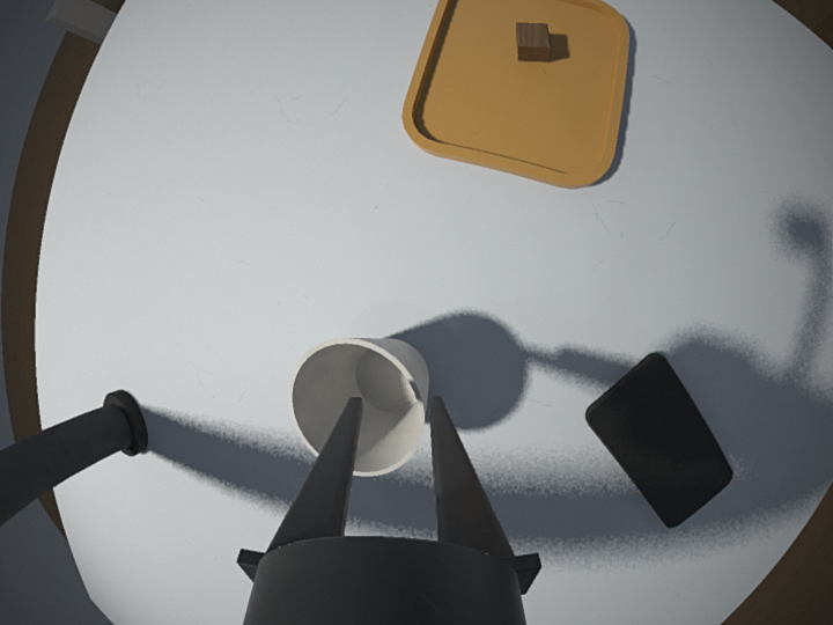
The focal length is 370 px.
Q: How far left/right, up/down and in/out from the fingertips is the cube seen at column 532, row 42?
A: right 0.09 m, then up 0.20 m, then forward 0.12 m
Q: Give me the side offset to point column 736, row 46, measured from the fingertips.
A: right 0.30 m
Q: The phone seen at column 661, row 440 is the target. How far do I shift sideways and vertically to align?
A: right 0.20 m, then down 0.07 m
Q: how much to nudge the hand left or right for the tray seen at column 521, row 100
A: right 0.09 m
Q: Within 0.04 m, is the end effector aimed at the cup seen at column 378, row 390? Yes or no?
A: no
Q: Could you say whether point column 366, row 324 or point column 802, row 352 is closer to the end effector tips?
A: point column 366, row 324
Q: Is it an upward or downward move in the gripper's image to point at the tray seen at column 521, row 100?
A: up
